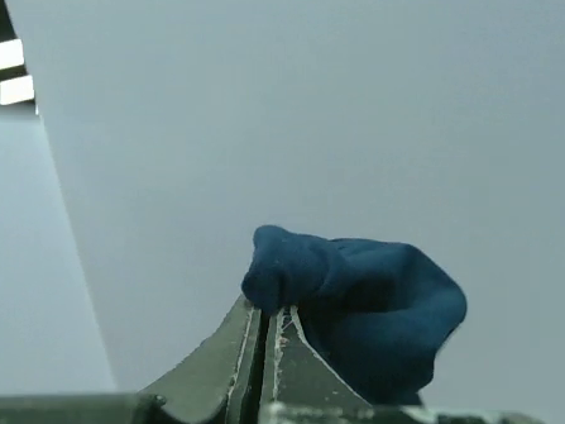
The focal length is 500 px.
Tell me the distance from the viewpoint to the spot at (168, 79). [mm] Looks like 641 mm.
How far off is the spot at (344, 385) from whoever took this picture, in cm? The camera is 7.9 cm from the spot at (344, 385).
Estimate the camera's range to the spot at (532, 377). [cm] It's 71.6 cm away.
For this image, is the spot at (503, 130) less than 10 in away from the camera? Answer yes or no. No
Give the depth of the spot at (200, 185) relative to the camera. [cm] Estimated at 67.2 cm.
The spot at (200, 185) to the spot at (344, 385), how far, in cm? Best guess: 60.9 cm.
